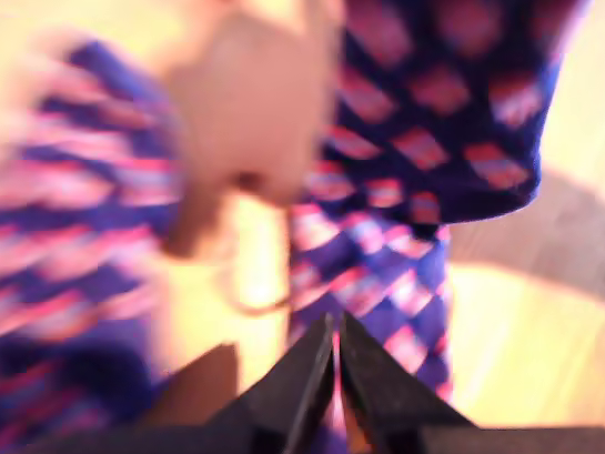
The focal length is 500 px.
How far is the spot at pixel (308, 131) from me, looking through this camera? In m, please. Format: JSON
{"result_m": 0.253}
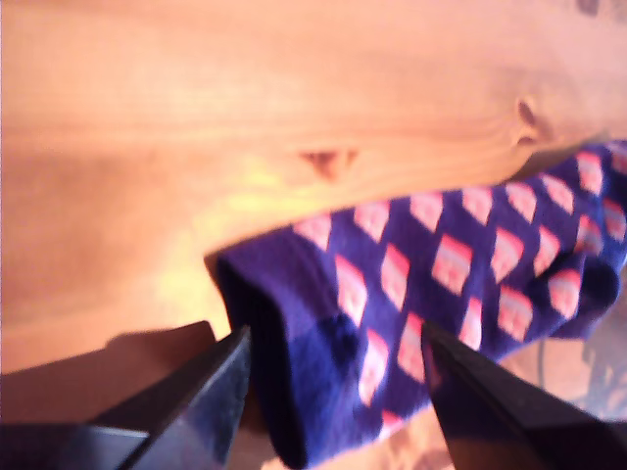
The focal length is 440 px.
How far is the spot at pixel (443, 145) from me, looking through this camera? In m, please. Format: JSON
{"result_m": 0.219}
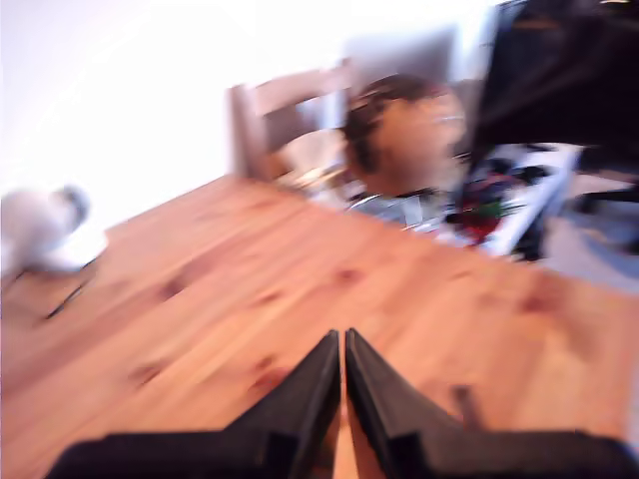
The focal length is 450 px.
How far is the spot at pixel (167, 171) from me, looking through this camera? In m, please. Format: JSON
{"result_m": 0.767}
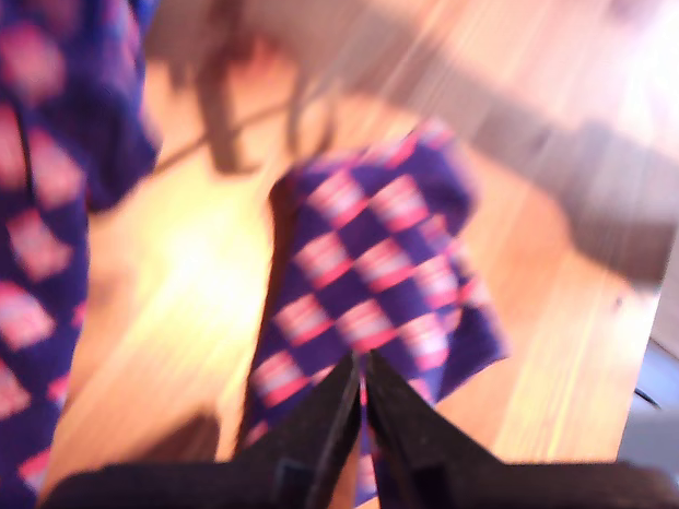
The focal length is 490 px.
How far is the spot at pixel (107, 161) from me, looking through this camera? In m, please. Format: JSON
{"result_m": 0.188}
